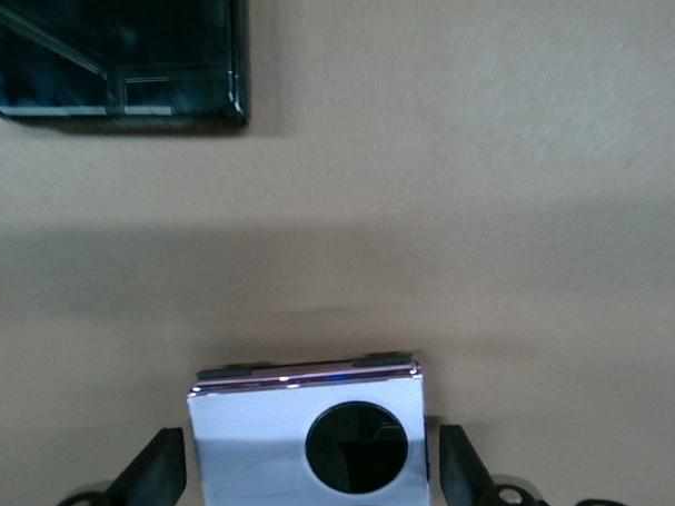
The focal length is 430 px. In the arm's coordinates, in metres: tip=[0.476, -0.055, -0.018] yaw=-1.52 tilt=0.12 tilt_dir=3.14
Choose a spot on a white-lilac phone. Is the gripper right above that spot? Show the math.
White-lilac phone: at (260, 444)
Spot straight below the gripper: (314, 434)
Error right in the picture ≈ -0.014 m
Error up in the picture ≈ 0.014 m (as if seen from straight overhead; perspective puts the point's pixel below the landing spot)
Picture right, in the arm's axes = (cos(yaw), sin(yaw)) = (cos(-1.52), sin(-1.52)) = (0.051, -0.999)
Picture up, in the arm's axes = (-sin(yaw), cos(yaw)) = (0.999, 0.051)
Move = error right * picture right + error up * picture up = -0.014 * (0.051, -0.999) + 0.014 * (0.999, 0.051) = (0.013, 0.015) m
Target = tip + move = (0.476, -0.055) + (0.013, 0.015) = (0.489, -0.040) m
Length of the move = sqrt(0.013^2 + 0.015^2) = 0.01985 m
Lined up (within 0.02 m)? 0.01985 < 0.02, so yes
